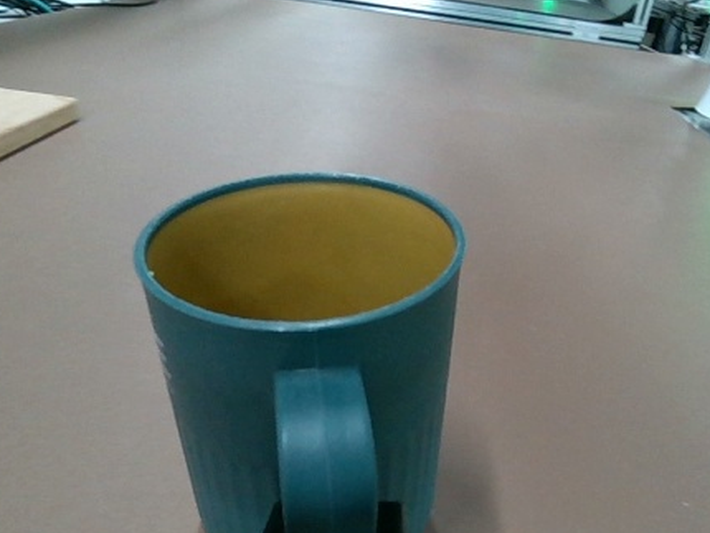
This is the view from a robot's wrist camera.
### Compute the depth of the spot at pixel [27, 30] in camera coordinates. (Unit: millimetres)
866mm

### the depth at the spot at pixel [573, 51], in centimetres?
124.0cm

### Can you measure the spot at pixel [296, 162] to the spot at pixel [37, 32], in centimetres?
55.1cm

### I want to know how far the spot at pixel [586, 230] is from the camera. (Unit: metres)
0.456m

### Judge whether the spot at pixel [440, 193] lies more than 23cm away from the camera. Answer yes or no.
Yes

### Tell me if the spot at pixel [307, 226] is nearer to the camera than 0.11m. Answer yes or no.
No

